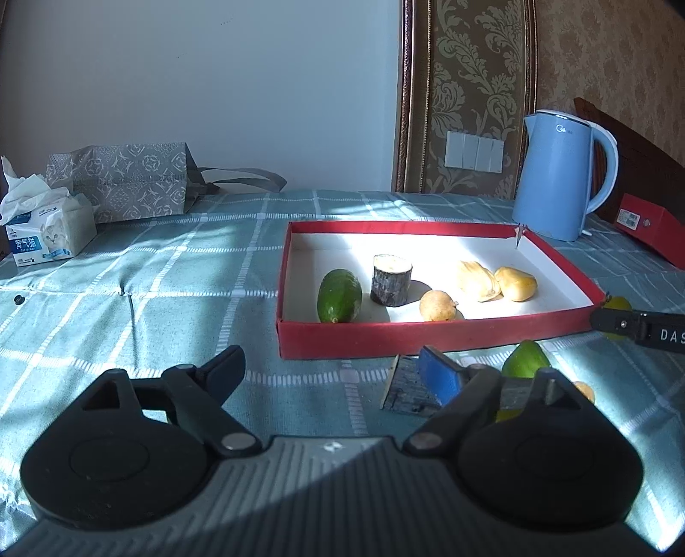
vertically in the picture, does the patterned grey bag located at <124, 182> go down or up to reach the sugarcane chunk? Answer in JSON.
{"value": "down"}
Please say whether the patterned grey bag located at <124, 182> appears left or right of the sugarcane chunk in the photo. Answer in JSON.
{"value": "left"}
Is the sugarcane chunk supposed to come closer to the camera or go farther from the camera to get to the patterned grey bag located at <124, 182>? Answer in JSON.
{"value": "farther"}
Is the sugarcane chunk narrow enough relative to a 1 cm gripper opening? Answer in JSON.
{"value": false}
